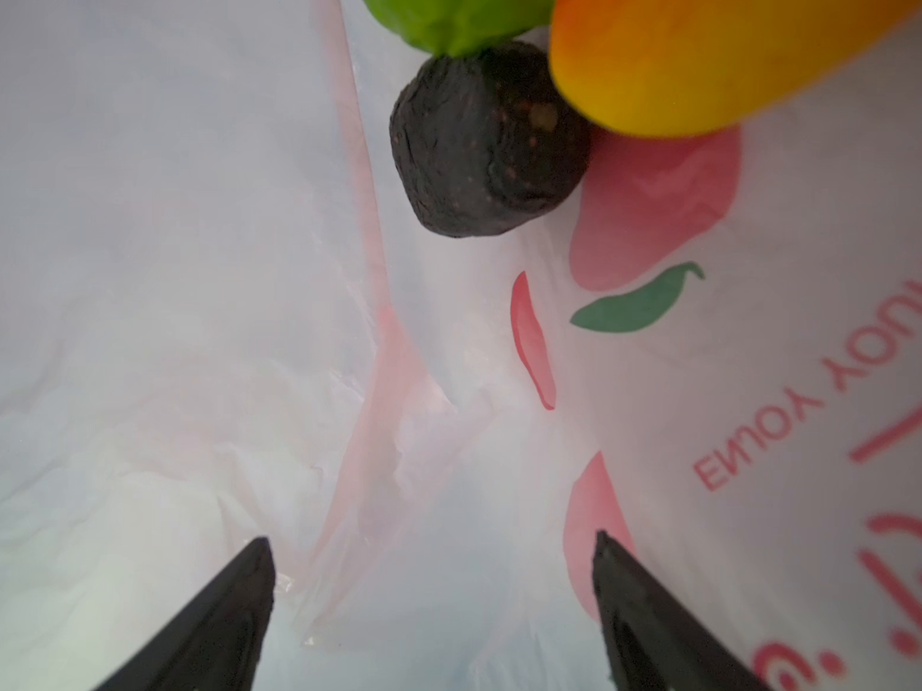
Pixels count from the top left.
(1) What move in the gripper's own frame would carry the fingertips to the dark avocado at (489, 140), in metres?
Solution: 0.015 m right, 0.085 m up and 0.055 m forward to reach the dark avocado at (489, 140).
